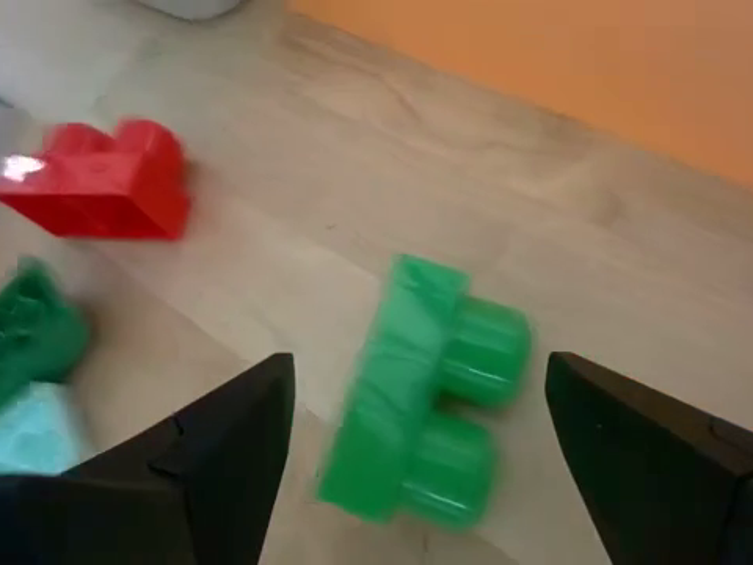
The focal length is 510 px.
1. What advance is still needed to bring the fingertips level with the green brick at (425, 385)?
To be level with the green brick at (425, 385), the gripper must still advance 1.0 centimeters.
